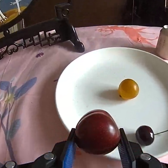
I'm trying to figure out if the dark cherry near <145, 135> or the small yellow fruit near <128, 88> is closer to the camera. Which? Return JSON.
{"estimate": "dark cherry"}
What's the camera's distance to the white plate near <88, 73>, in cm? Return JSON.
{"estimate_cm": 27.8}
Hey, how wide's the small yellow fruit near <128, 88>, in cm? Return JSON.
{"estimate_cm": 3.7}
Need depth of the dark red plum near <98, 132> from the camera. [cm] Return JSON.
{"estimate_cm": 9.5}
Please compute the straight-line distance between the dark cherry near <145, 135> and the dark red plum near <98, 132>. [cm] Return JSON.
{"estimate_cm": 10.5}
